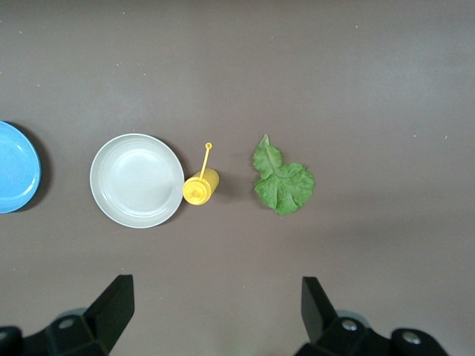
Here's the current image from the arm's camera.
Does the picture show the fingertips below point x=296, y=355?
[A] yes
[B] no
[B]

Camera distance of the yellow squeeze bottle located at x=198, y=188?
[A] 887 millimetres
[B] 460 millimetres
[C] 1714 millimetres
[B]

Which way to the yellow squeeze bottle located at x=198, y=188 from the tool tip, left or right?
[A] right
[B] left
[B]

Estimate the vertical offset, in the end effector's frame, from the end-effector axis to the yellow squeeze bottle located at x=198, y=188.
Up: 10 millimetres

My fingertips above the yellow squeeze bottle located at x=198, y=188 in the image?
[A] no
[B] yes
[A]

